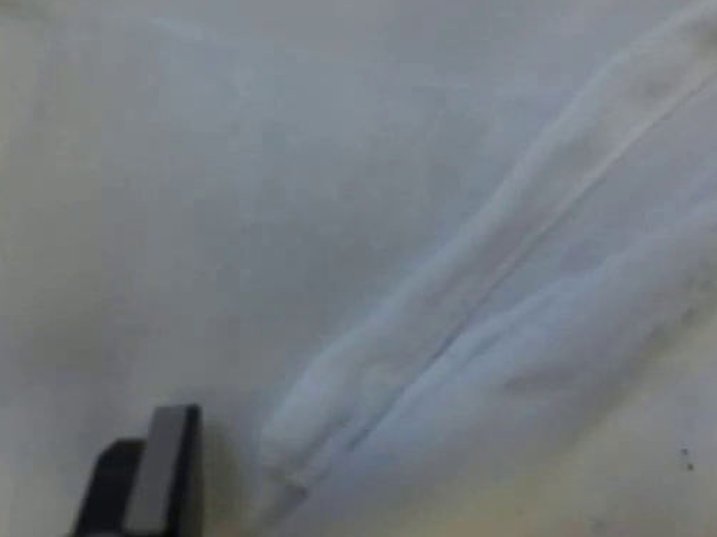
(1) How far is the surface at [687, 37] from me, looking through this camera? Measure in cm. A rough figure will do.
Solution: About 17 centimetres.
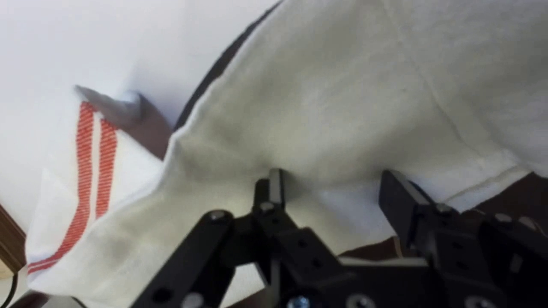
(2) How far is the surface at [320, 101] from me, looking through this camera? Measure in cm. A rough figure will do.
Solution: About 14 centimetres.
